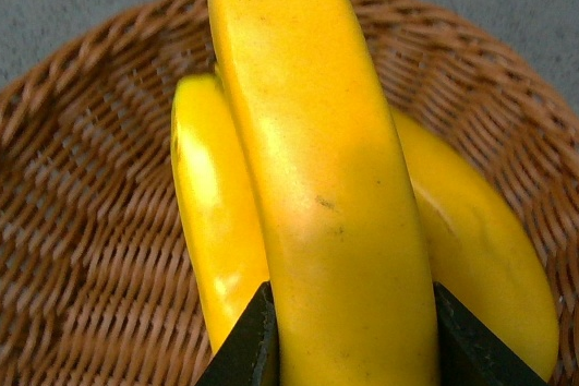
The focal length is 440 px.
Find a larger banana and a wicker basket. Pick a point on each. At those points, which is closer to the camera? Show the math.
Larger banana: at (350, 279), depth ~ 7.7 cm
Wicker basket: at (79, 342), depth ~ 18.2 cm
Compare the depths: 7.7 < 18.2
Answer: larger banana
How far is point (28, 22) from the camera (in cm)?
26.2
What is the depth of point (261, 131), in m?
0.085
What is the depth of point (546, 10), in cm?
28.2
